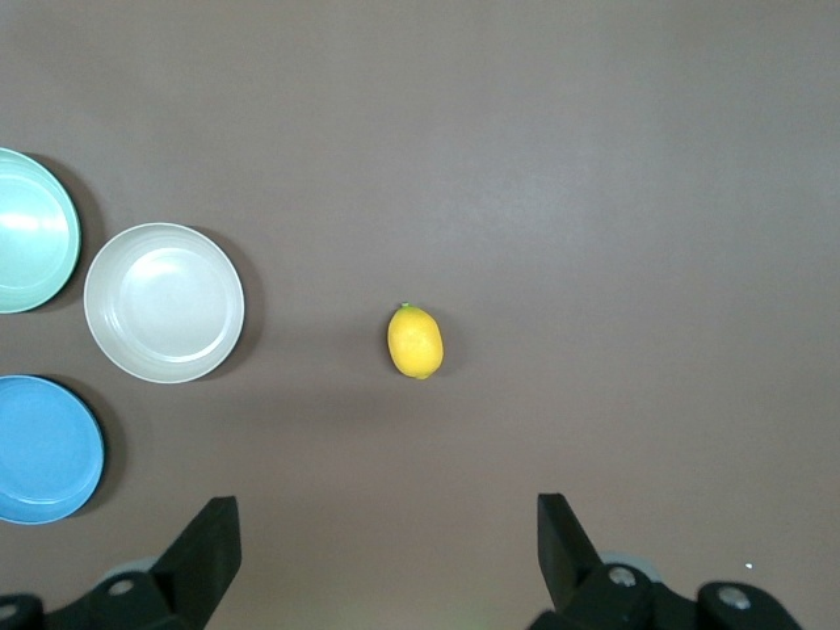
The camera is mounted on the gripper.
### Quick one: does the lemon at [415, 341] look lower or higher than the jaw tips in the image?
Higher

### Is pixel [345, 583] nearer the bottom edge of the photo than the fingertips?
Yes

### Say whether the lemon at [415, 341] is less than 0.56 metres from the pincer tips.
Yes

